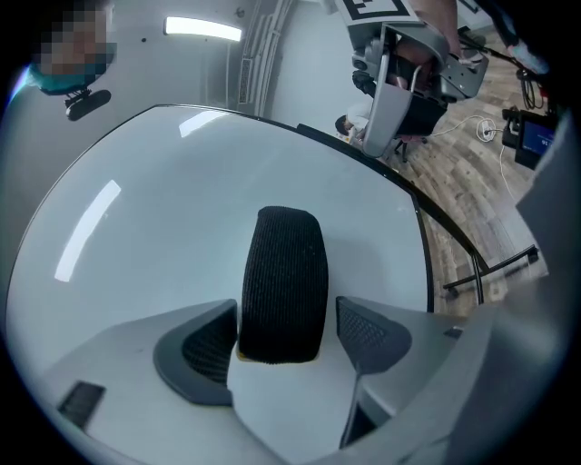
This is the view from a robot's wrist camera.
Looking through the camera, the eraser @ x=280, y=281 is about 0.094 m away.
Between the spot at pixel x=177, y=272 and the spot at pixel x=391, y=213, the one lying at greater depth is the spot at pixel x=391, y=213.
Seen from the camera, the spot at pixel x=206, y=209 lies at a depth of 0.125 m.
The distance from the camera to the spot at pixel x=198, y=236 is 0.111 m.
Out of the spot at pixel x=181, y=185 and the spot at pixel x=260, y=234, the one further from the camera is the spot at pixel x=181, y=185.
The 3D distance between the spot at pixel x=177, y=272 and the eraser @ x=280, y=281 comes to 0.087 m.
